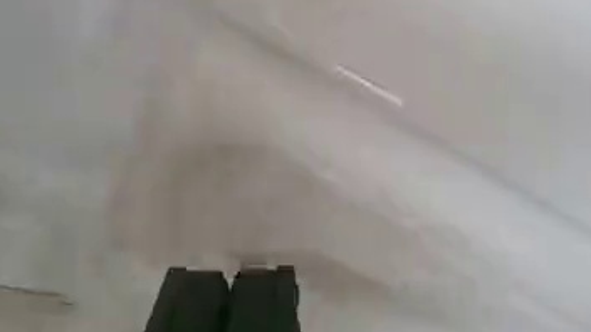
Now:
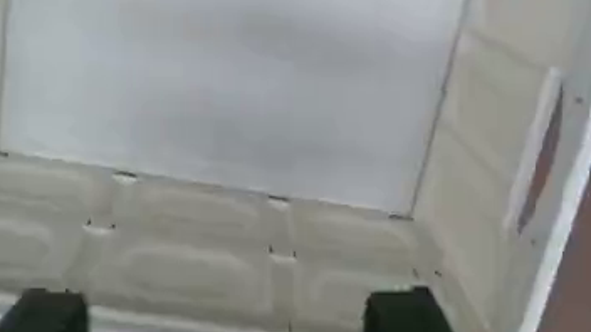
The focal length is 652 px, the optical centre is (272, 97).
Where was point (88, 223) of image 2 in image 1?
out of view
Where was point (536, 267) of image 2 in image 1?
out of view
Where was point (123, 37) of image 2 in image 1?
out of view
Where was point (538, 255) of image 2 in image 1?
out of view
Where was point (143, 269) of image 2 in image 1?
out of view
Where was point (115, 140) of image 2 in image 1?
out of view
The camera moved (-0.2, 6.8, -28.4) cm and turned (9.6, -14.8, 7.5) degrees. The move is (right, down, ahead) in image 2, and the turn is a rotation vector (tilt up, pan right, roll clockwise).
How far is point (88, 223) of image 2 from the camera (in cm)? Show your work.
Match in image 1: out of view, so can't triangulate
Depth ≈ 47.5 cm
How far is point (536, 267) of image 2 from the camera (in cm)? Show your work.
Match in image 1: out of view, so can't triangulate
Depth ≈ 37.6 cm
